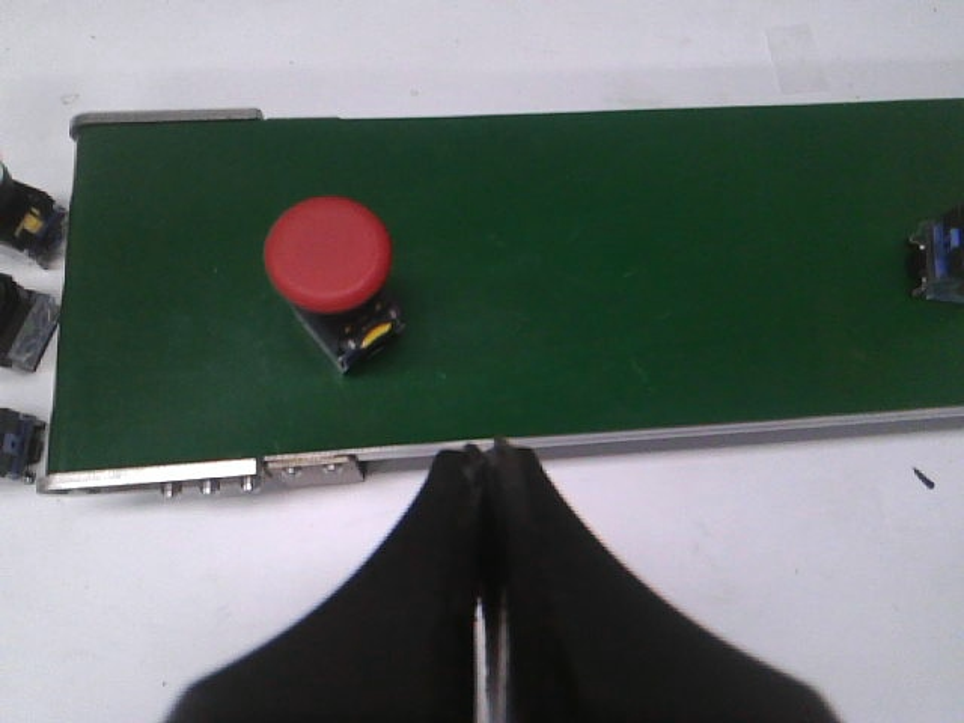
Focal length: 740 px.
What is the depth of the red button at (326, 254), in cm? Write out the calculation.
Real size ~ 3.8 cm
Edges: (265, 254), (390, 254)
Apparent size = 390 - 265 = 125 px
Distance from the camera = focal length * real size / apparent size = 740 * 3.8 / 125 = 22.5 cm
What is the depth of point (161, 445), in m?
0.28
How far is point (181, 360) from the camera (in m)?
0.29
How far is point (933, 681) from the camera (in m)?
0.35
